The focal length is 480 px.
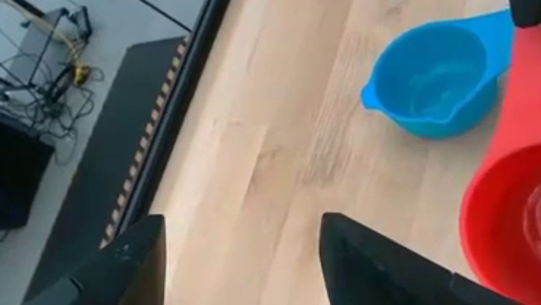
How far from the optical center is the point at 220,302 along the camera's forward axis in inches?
14.74

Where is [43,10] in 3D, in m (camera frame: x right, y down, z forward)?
(-1.539, -0.963, 3.036)

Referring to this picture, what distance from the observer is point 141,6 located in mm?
2483

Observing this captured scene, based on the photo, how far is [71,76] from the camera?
259.2 centimetres

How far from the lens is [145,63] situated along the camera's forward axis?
214.7 centimetres

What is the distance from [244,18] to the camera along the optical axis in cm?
51.2

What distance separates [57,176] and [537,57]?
238.1cm

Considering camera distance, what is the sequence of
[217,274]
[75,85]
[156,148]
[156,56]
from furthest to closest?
1. [75,85]
2. [156,56]
3. [156,148]
4. [217,274]

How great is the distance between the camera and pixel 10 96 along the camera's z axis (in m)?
2.725

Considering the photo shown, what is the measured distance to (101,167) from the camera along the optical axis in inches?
79.27

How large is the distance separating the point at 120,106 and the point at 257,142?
1.845 metres

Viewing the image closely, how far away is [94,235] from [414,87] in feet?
5.711

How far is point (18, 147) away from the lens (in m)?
2.266

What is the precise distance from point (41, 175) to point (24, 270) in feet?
1.690

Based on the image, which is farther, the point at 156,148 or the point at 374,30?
the point at 156,148

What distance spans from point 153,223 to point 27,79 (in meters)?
2.939

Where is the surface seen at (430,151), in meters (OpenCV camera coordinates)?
(0.105, 0.000, 0.336)

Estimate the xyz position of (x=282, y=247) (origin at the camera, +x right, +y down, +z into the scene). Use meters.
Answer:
(0.008, 0.072, 0.366)

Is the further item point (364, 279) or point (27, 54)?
point (27, 54)

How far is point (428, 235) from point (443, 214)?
1.6cm

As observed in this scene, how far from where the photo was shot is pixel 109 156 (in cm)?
201.9

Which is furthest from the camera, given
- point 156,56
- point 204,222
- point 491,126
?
point 156,56

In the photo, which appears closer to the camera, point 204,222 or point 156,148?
point 204,222
